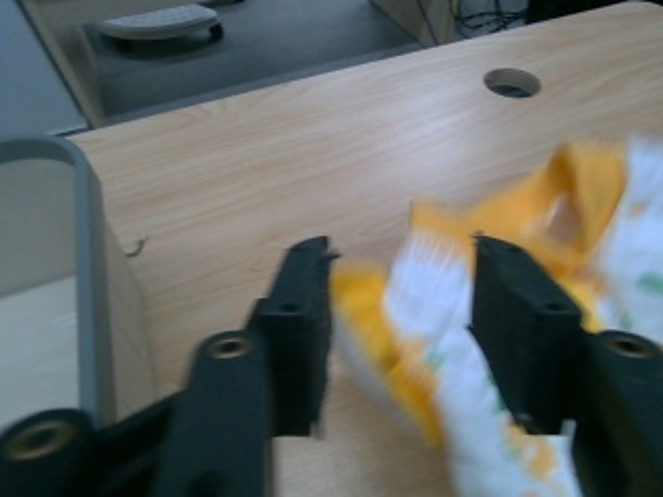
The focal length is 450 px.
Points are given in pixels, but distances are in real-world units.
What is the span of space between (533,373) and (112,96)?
5.324 ft

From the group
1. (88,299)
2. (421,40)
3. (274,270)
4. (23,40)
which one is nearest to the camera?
(88,299)

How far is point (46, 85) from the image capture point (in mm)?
1140

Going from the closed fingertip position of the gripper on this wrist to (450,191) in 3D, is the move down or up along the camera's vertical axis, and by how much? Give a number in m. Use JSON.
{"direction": "up", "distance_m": 0.046}

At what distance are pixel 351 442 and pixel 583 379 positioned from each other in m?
0.153

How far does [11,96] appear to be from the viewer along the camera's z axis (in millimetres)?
1121

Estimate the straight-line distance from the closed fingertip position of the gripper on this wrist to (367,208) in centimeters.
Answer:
18.4

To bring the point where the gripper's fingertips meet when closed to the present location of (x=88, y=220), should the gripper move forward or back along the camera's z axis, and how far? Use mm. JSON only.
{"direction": "forward", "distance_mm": 60}

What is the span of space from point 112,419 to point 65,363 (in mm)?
124

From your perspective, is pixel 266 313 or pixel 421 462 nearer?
pixel 266 313

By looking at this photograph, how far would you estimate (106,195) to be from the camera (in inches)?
12.37

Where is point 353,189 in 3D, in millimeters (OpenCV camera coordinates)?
(15, -40, 305)

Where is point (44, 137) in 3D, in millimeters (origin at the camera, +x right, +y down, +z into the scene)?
(-127, -49, 205)

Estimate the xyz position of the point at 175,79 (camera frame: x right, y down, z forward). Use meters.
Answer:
(-0.505, -0.547, 1.481)

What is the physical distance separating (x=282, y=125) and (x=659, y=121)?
29.7 cm

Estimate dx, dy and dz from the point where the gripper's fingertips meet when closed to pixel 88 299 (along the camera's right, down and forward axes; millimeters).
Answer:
(-94, 9, 36)

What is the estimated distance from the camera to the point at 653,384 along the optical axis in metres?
0.055

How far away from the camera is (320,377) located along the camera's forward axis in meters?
0.080

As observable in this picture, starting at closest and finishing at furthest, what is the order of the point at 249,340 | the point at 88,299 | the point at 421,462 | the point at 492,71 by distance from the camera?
the point at 249,340
the point at 88,299
the point at 421,462
the point at 492,71

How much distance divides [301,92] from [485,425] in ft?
1.003

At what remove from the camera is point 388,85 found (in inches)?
15.21

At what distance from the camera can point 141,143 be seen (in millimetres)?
350

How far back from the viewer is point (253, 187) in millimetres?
313

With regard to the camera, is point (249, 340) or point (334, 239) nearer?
point (249, 340)

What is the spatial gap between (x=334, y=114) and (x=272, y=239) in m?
0.137

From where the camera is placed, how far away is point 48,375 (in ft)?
0.751

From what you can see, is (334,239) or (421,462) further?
(334,239)
